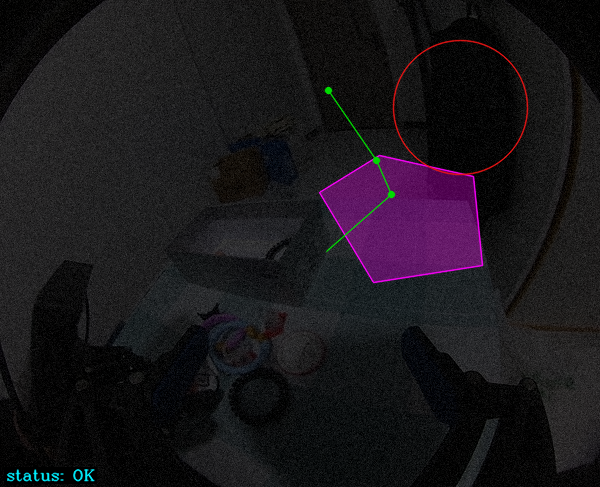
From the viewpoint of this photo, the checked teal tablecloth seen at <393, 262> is 0.228 meters away.
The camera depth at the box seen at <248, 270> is 0.204 meters.
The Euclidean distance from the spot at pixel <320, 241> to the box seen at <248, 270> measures 0.086 meters.
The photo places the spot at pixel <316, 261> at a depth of 0.245 meters.
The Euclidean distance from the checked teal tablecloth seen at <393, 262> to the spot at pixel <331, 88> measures 2.466 meters.
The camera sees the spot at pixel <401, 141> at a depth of 1.644 meters.
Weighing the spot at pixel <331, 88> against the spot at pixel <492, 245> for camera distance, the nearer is the spot at pixel <492, 245>.
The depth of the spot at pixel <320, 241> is 0.248 meters.
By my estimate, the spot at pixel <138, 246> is 0.845 meters from the camera.
